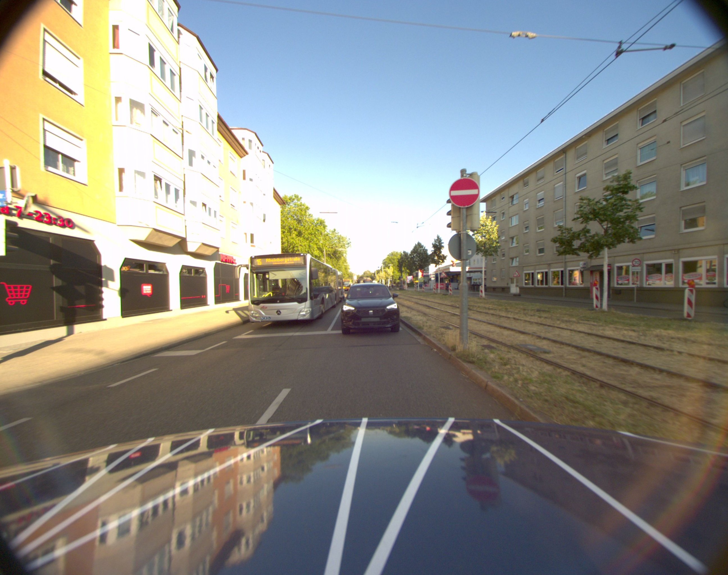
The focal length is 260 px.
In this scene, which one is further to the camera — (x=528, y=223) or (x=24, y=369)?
(x=528, y=223)

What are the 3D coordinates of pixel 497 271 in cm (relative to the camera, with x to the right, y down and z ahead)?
(1920, -273, 3723)

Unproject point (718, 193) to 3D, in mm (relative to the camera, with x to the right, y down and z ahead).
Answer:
(20312, -5561, 14695)

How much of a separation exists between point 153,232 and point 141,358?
701cm

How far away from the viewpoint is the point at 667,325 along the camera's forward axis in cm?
894

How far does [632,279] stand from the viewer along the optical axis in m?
19.5

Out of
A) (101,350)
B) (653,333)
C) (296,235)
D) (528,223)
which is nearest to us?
(101,350)

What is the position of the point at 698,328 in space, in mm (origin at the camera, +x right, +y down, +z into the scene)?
(10780, 1246, 8273)

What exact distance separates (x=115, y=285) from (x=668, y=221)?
3117 centimetres

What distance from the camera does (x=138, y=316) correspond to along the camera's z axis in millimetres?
11262

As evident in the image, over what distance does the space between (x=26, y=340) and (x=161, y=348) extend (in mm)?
3825

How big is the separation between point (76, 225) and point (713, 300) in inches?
1226

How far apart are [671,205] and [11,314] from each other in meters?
32.1

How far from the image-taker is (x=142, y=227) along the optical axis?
10438 millimetres

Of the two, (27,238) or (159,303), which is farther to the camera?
(159,303)

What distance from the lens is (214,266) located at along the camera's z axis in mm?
17488

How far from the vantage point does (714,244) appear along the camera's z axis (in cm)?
1486

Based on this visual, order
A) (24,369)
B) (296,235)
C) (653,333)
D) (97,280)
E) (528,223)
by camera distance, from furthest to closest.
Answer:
(296,235) > (528,223) > (97,280) > (653,333) > (24,369)

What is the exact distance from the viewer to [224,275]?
1910 centimetres

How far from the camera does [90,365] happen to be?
5.85m

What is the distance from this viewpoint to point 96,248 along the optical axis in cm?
937

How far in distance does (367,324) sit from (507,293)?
33188 mm

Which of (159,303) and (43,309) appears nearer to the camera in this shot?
(43,309)
